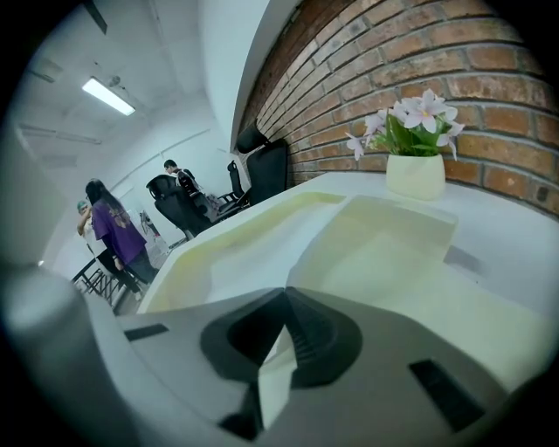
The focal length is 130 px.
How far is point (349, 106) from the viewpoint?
31.6cm

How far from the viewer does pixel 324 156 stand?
0.548 m

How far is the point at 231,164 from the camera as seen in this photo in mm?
2329

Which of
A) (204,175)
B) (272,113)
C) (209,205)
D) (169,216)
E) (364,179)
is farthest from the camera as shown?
(204,175)

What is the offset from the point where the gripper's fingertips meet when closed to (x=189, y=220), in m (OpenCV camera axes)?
(-0.807, -0.068, 0.892)

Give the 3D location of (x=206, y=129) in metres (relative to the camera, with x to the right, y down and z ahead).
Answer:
(-1.785, -2.139, 2.409)

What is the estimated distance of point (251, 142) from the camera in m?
0.846

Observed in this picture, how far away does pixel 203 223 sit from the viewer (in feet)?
3.465

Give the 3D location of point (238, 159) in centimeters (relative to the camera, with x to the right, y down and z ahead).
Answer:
(-106.4, -148.8, 284.8)

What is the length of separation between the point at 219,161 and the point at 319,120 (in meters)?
2.974

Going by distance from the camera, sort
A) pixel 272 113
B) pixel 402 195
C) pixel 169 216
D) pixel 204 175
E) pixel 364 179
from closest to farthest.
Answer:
pixel 402 195 → pixel 364 179 → pixel 272 113 → pixel 169 216 → pixel 204 175

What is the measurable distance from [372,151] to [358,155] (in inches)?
5.63

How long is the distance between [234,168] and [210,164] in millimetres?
898

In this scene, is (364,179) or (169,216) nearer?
(364,179)

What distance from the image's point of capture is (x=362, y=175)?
38.5 centimetres

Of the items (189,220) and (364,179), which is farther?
(189,220)

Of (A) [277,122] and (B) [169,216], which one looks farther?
(B) [169,216]

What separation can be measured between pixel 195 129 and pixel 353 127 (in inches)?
138.23

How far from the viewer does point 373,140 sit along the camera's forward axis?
0.226 m

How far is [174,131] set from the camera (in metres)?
2.141

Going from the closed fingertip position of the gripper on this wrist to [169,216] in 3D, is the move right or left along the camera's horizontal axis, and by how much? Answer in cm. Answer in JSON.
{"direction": "left", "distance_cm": 104.0}

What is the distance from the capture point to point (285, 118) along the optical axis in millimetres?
643

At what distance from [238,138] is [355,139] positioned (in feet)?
3.153

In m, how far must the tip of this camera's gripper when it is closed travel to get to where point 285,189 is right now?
0.769

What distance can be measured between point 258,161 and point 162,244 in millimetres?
3634

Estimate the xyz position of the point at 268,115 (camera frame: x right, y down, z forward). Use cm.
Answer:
(-10.8, -75.5, 77.9)
